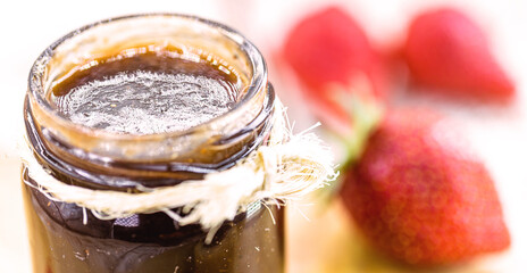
I'm curious how long the glass jar rim is. Give it in inches. Roughly is fine.
2 in.
How long is it, the open jar mouth? Give it in inches. Roughly is fine.
2 in.
I'd like the distance from the camera to the glass jar rim. Give it in inches. Roughly is fine.
10 in.
